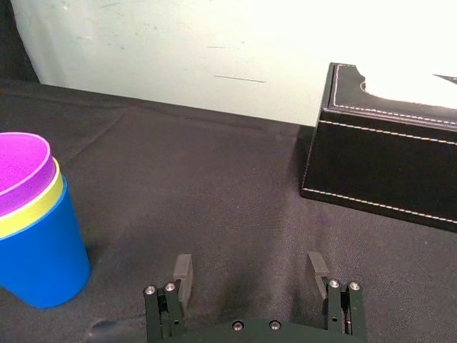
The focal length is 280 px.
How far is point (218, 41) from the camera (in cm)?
60.9
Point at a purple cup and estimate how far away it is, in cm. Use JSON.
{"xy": [21, 150], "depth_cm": 16.4}
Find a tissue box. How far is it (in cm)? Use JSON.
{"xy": [383, 156], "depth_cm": 22.7}
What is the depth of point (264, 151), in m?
0.340
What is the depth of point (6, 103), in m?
0.425
